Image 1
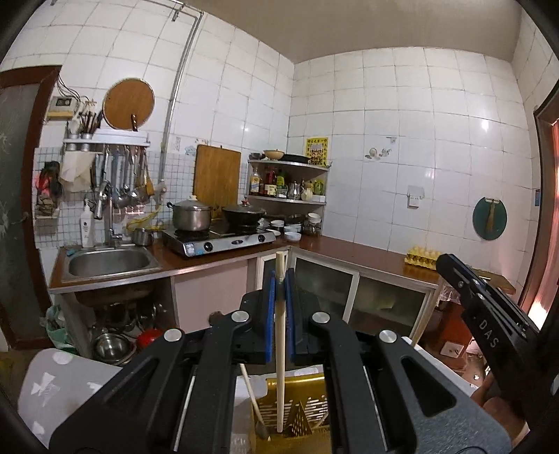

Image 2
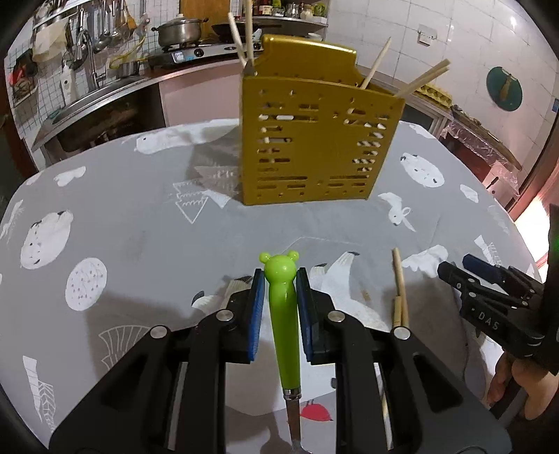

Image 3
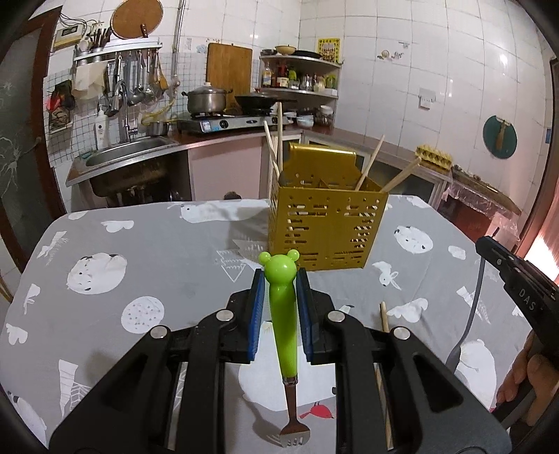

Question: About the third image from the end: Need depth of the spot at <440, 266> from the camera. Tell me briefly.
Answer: I'd say 15 cm.

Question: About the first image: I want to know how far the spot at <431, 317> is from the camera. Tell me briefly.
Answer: About 129 cm from the camera.

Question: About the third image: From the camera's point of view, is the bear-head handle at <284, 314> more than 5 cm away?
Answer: yes

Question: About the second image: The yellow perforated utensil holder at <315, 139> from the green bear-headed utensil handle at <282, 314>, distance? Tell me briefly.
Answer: They're about 14 cm apart.

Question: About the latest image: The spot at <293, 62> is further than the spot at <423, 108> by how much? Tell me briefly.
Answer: The spot at <293, 62> sits 27 cm further back.

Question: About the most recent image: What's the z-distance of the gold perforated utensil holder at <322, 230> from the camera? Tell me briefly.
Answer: Looks like 28 cm.

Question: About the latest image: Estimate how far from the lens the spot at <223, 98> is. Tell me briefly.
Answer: About 112 cm.

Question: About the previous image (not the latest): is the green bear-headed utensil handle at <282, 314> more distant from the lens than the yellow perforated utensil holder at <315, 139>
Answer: no

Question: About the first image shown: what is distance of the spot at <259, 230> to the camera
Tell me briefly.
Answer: Its depth is about 155 cm.

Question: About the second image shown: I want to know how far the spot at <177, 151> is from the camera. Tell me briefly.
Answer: 27 cm or so.

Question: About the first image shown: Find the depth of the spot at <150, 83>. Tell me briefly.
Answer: It's 104 cm away.

